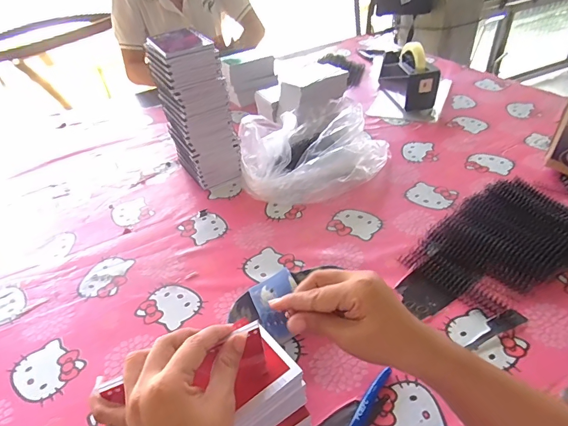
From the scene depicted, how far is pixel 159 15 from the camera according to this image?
4.221ft

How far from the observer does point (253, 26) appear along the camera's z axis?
147.0 cm

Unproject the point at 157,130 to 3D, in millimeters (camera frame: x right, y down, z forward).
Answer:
(-315, -205, 966)

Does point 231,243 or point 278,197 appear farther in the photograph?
point 278,197

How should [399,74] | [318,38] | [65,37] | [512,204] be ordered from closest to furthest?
1. [512,204]
2. [399,74]
3. [65,37]
4. [318,38]

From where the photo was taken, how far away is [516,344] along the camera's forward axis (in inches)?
18.17

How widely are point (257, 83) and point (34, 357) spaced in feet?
2.712

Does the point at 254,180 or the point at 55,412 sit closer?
the point at 55,412

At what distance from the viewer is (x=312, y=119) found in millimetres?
854

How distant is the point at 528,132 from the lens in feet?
2.736

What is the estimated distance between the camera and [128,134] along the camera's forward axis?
97.7 centimetres

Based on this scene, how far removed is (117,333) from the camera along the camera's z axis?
0.515 m

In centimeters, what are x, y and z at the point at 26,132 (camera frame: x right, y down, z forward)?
(-69.4, -21.7, 104.2)

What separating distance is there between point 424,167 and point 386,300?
1.735 feet

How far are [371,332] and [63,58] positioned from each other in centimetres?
172.1

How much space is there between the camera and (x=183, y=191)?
0.766 m

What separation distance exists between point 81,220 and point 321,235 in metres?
0.440

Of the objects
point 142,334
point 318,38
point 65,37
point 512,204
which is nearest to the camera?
point 142,334

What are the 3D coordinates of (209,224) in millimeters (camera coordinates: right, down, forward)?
(-131, 20, 678)

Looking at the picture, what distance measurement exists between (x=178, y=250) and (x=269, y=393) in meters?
0.329

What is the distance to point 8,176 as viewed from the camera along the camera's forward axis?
2.922ft

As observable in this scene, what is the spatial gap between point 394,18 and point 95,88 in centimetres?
163.4

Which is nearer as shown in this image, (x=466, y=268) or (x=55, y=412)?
(x=55, y=412)
